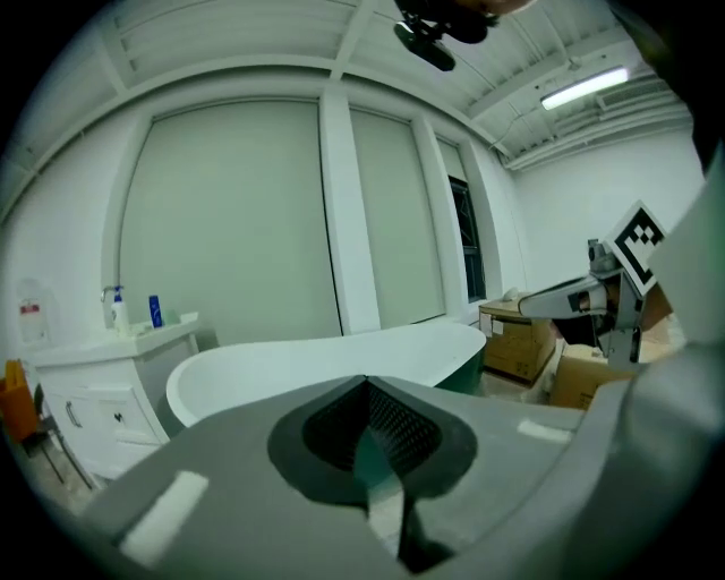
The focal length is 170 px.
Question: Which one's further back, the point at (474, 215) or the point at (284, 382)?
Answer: The point at (474, 215).

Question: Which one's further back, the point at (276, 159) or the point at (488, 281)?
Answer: The point at (488, 281).

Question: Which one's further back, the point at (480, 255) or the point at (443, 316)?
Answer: The point at (480, 255).

